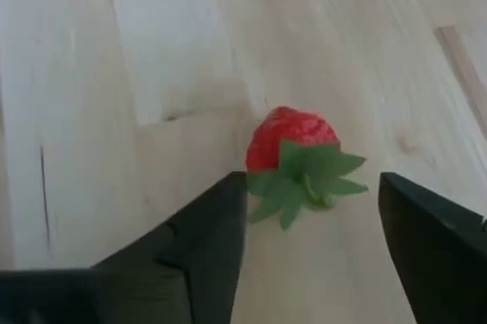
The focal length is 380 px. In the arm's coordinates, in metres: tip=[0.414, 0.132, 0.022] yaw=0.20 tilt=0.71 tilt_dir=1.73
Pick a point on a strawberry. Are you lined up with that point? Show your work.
Strawberry: pixel (291, 143)
Where the gripper would land if lowered vertically: (317, 198)
Error right in the image ≈ -0.009 m
Error up in the image ≈ 0.015 m
Image right, in the arm's axes = (cos(yaw), sin(yaw)) = (cos(0.20), sin(0.20)) = (0.980, 0.199)
Image up, in the arm's axes = (-sin(yaw), cos(yaw)) = (-0.199, 0.980)
Move = error right · image right + error up · image up = -0.009 · (0.980, 0.199) + 0.015 · (-0.199, 0.980) = (-0.012, 0.013) m
Goal = tip + move = (0.414, 0.132) + (-0.012, 0.013) = (0.402, 0.145) m
Distance to move = √((-0.012)² + 0.013²) = 0.018 m
Lined up (within 0.02 m)? 0.018 < 0.02, so yes
